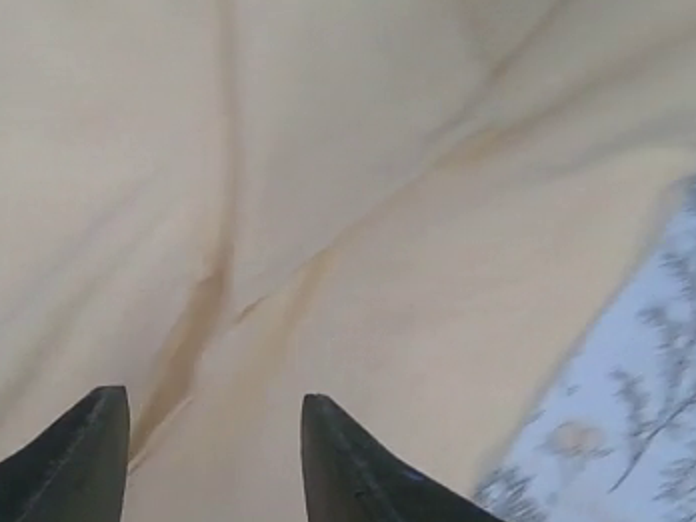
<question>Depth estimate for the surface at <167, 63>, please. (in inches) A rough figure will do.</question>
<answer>10</answer>
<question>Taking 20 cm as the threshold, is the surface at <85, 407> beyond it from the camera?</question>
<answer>no</answer>
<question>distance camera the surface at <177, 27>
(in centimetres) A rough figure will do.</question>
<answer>26</answer>
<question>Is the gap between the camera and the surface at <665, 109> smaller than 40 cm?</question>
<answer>yes</answer>
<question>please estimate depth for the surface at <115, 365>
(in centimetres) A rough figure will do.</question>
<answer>25</answer>
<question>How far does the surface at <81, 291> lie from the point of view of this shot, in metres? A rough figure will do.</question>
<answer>0.25</answer>
